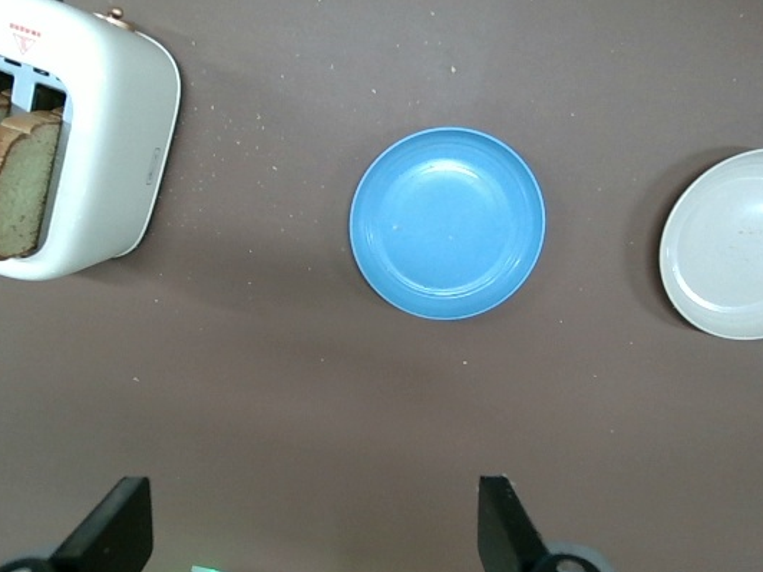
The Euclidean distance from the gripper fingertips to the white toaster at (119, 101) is 38.7 centimeters.
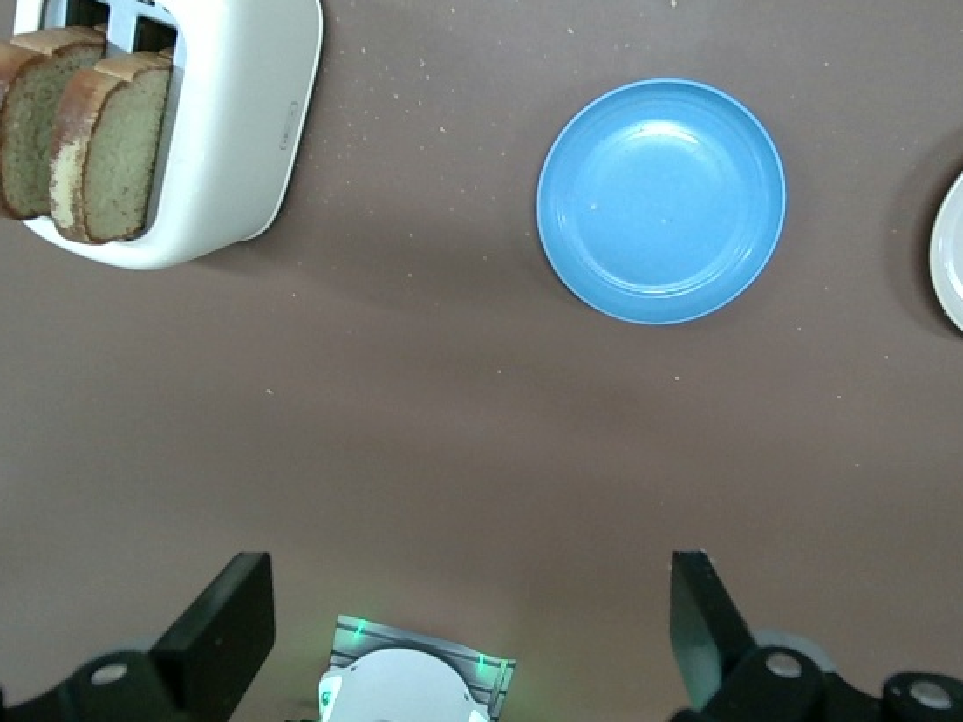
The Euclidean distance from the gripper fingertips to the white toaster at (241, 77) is 37.4 centimeters.
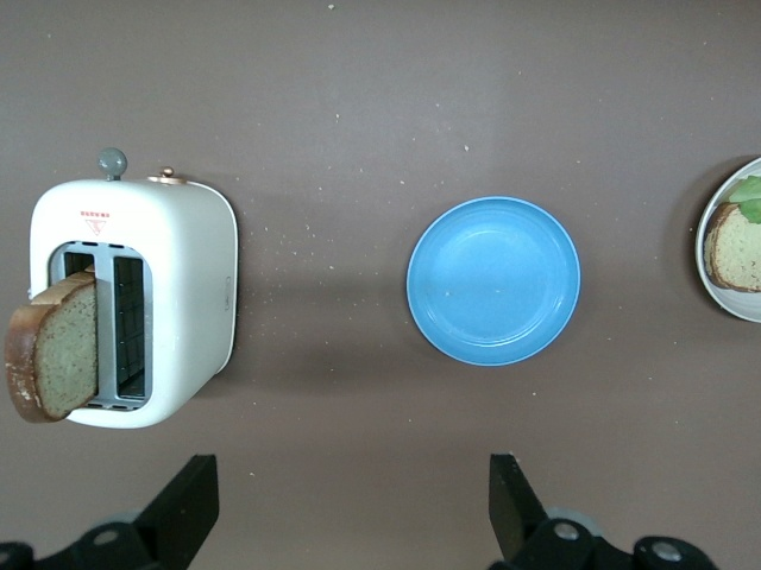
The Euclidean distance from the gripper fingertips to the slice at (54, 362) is 30.2 centimeters.
